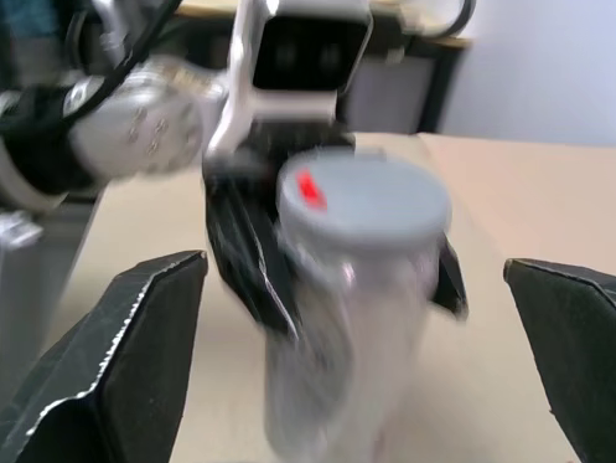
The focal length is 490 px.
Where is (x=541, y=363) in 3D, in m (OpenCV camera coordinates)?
(0.043, 0.024, 0.089)

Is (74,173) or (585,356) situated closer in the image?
(585,356)

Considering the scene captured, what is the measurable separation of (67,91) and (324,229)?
21.6cm

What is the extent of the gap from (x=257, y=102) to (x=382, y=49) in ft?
0.206

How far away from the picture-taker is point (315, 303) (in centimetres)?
14.4

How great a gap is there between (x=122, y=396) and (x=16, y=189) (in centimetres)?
27.5

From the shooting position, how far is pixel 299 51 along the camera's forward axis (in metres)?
0.178

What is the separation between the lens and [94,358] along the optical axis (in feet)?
0.203

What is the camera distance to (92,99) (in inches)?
9.26

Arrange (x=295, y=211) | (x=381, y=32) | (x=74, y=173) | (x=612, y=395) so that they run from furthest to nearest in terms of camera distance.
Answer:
(x=74, y=173) → (x=381, y=32) → (x=295, y=211) → (x=612, y=395)

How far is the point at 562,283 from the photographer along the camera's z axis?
0.274ft

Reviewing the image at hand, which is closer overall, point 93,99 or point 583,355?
point 583,355

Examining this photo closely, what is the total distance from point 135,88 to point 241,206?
119 millimetres

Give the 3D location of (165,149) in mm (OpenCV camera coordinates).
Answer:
(-75, -43, 259)

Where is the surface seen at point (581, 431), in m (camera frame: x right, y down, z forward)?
(0.043, 0.032, 0.076)

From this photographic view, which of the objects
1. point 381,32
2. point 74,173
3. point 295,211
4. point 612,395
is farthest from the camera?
point 74,173

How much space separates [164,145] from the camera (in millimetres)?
258

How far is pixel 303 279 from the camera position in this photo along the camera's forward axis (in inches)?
5.56

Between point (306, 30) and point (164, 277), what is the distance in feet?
0.405

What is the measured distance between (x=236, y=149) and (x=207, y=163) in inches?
0.50

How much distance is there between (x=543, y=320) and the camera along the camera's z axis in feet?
0.292

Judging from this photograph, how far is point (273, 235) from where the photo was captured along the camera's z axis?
0.154 metres
